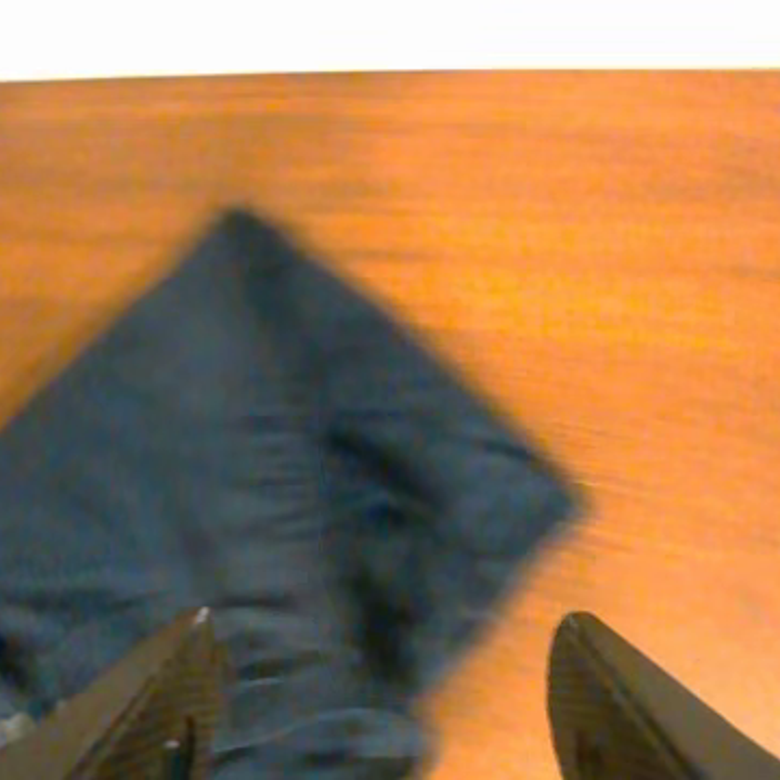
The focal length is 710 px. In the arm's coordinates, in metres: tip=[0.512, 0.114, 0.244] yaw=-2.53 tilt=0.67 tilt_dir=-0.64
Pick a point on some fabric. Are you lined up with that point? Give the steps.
Fabric: at (254, 469)
Spot straight below the gripper: (511, 567)
Gap right in the picture ≈ -0.128 m
Gap up in the picture ≈ 0.046 m
Picture right, in the arm's axes = (cos(yaw), sin(yaw)) = (cos(-2.53), sin(-2.53)) = (-0.819, -0.574)
Picture up, in the arm's axes = (-sin(yaw), cos(yaw)) = (0.574, -0.819)
Move = gap right · picture right + gap up · picture up = -0.128 · (-0.819, -0.574) + 0.046 · (0.574, -0.819) = (0.131, 0.036) m
Goal = tip + move = (0.512, 0.114) + (0.131, 0.036) = (0.643, 0.150) m
Distance to move = √(0.131² + 0.036²) = 0.136 m
Lined up (within 0.02 m)? 0.136 ≥ 0.02, so no
